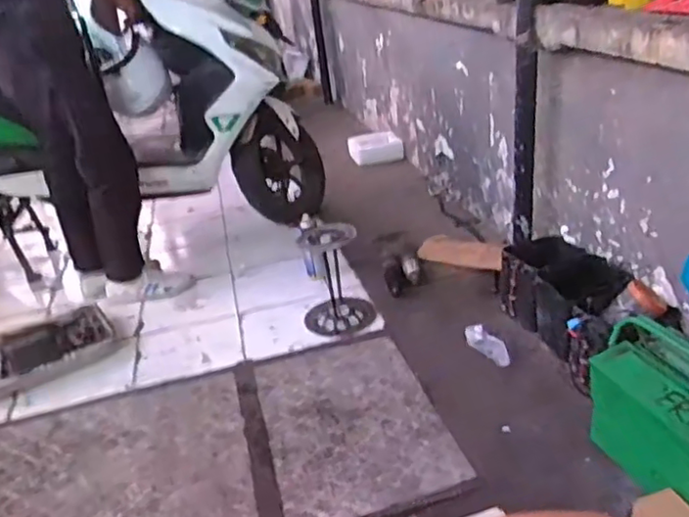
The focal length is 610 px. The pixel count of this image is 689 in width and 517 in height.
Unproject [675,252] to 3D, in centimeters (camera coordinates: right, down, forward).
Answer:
(73.6, -1.4, 129.9)

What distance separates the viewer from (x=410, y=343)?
1781 mm

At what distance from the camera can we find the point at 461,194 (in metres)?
2.389

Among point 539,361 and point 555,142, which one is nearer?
point 539,361

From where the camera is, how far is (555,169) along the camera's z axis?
166.8 cm

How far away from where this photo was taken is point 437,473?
123.7 centimetres

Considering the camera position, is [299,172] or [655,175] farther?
[299,172]

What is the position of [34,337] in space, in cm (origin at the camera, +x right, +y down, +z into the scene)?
(-85.8, 22.1, 177.9)

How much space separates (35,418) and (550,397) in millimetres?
1263

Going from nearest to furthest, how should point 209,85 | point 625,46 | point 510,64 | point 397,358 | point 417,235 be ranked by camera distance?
point 625,46
point 397,358
point 510,64
point 209,85
point 417,235

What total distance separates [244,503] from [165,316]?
82.4cm

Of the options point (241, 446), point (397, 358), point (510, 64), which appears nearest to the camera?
point (241, 446)

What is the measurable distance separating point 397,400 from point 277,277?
2.529ft

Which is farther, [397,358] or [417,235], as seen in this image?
[417,235]

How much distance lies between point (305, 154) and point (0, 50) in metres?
1.046

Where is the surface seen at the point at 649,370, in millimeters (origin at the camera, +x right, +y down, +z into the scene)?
(566, 208, 1087)

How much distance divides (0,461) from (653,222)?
5.197 feet

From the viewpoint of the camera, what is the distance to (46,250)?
96.83 inches

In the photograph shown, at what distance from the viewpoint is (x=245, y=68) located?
2034 mm

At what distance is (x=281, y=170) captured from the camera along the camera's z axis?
94.47 inches

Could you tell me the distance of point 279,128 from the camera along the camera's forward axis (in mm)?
2364

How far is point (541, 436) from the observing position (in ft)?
4.700

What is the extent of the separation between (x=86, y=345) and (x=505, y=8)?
1.519 metres
